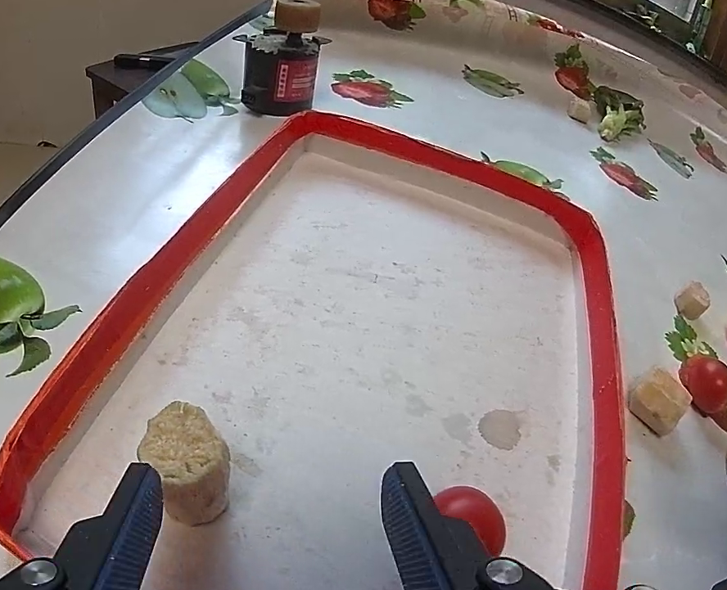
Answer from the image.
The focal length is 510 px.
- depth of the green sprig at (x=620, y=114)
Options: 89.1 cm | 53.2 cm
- 53.2 cm
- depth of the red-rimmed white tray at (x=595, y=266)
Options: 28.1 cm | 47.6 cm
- 28.1 cm
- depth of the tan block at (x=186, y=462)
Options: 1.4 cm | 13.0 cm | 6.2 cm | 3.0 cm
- 13.0 cm
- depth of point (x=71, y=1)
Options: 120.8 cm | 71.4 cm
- 120.8 cm
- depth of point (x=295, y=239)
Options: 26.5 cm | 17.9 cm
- 26.5 cm
